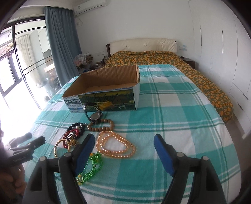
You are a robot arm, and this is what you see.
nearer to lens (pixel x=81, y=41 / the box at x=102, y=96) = The box at x=102, y=96.
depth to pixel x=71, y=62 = 1.642 metres.
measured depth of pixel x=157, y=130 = 0.241 metres.
